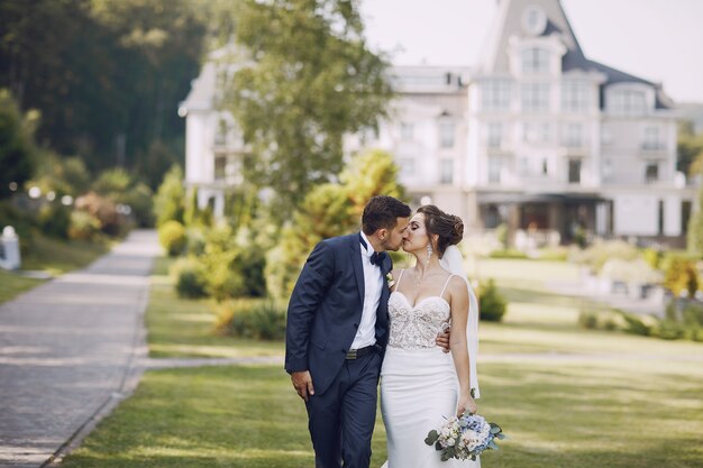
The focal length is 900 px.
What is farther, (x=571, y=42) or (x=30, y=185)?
(x=571, y=42)

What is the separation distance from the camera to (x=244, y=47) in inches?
1046

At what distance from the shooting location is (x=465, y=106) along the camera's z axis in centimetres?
6128

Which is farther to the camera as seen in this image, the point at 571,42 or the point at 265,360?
the point at 571,42

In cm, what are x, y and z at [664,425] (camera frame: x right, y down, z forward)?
(331, 203, 951)

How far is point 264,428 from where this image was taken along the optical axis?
876 centimetres

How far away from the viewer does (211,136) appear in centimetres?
5575

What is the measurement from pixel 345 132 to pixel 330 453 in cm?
2076

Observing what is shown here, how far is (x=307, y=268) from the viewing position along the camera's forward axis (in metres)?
5.34

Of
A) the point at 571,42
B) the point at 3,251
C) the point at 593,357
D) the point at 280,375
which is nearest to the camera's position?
the point at 280,375

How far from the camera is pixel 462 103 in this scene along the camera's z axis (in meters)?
61.4

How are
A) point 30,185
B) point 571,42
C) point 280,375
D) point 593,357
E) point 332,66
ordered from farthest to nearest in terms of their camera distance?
1. point 571,42
2. point 30,185
3. point 332,66
4. point 593,357
5. point 280,375

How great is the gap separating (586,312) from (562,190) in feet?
125

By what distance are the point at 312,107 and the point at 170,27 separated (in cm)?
5846

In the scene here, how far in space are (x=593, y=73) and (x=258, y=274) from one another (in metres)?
41.0

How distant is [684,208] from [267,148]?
44.7 metres

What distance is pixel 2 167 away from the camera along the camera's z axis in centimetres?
3225

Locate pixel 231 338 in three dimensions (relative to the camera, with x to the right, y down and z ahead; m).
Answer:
(-2.21, 1.93, 16.64)

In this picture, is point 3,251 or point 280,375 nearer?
point 280,375

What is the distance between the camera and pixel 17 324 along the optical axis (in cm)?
1644

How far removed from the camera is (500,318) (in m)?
22.1

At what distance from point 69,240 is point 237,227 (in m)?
16.4

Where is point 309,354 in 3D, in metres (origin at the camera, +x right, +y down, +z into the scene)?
(-0.25, 0.71, 5.32)
